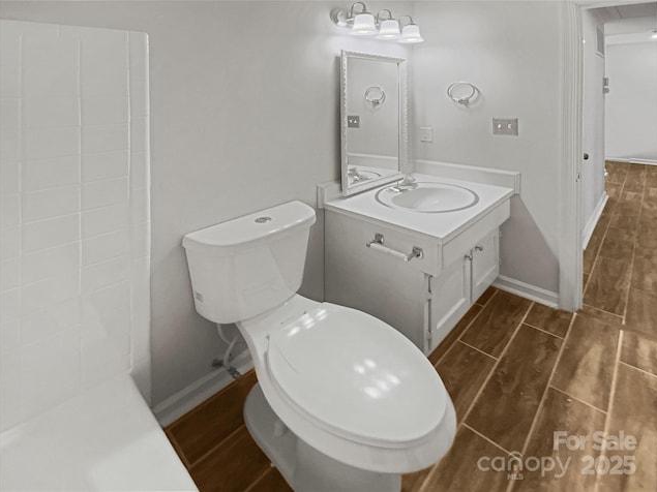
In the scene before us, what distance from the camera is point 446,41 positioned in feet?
7.36

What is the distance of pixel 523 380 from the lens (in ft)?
5.61

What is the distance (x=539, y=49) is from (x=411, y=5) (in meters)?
0.79

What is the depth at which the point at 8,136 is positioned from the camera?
913 millimetres

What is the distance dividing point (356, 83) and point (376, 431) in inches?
63.4

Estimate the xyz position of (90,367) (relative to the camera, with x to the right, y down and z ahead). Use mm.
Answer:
(-696, 356, 1137)

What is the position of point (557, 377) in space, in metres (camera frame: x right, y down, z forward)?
(1.01, 0.58, 1.72)

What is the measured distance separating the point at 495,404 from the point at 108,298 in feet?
4.88

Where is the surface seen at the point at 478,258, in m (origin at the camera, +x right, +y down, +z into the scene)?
(0.79, 0.07, 2.05)

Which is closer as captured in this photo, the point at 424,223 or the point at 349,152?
the point at 424,223

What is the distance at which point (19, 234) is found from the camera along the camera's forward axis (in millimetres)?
960

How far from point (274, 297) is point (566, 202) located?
64.2 inches

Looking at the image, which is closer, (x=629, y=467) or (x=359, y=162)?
(x=629, y=467)

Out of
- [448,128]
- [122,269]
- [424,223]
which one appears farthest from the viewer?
[448,128]

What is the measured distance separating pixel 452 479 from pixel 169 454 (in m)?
0.92

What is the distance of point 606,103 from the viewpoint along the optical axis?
6178 mm

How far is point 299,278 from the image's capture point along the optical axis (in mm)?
1564

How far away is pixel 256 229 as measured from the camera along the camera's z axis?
4.62 feet

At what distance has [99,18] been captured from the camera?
110 centimetres

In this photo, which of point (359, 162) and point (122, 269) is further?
point (359, 162)

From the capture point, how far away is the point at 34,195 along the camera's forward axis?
97 cm

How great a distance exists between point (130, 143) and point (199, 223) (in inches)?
15.6

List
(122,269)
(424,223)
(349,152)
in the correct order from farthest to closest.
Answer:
(349,152) → (424,223) → (122,269)
